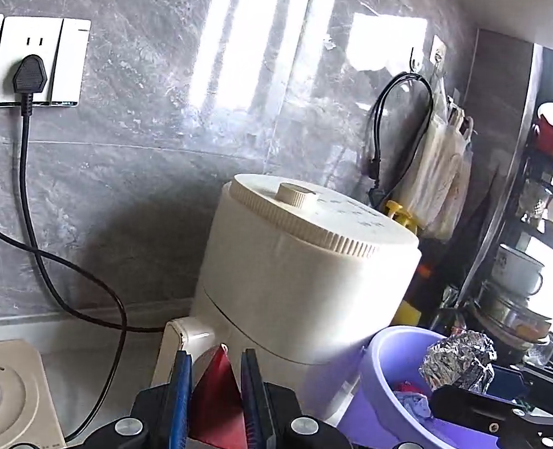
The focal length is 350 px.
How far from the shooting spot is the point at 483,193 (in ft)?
2.498

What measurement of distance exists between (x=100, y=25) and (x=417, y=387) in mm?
530

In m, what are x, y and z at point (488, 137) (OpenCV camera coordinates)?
(0.546, -0.236, 0.761)

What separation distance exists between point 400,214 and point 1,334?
27.27 inches

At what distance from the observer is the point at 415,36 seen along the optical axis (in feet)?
1.920

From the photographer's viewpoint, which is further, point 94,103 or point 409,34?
point 409,34

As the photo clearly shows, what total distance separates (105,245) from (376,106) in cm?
49.4

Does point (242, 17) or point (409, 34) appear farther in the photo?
point (409, 34)

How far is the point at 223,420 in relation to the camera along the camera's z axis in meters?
0.106

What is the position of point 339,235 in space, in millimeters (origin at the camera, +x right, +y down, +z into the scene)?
(50, 8, 275)

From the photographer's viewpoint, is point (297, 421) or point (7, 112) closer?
point (297, 421)

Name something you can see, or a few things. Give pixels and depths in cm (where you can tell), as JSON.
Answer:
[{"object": "foil ball", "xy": [456, 364], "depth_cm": 16.0}, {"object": "basin", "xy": [391, 381]}, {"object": "red triangular scrap", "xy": [218, 409], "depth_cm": 10.6}]

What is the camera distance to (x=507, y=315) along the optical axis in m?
0.643

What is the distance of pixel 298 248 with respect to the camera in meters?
0.280

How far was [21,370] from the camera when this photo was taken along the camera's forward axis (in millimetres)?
280

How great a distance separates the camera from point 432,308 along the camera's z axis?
2.500ft

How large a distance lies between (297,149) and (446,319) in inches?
19.31

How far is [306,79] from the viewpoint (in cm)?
47.0
